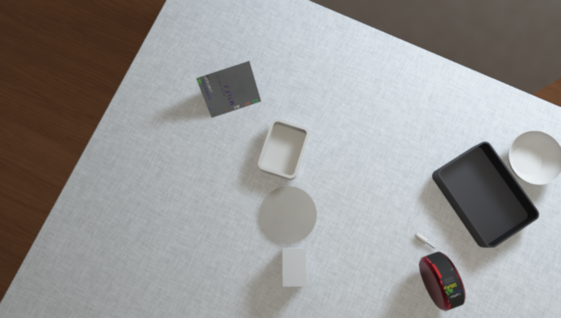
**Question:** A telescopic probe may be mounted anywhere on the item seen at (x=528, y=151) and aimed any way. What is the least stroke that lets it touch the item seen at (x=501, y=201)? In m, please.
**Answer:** approximately 0.006 metres

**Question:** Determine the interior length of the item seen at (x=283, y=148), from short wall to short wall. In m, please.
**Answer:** approximately 0.081 metres

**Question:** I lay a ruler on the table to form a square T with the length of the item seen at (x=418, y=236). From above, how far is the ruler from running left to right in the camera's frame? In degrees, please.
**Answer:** approximately 53°

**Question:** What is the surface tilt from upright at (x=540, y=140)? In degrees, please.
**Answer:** approximately 35°

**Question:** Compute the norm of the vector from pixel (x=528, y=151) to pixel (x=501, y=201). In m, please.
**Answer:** approximately 0.102 metres

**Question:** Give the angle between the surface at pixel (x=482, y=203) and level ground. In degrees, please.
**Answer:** approximately 0°

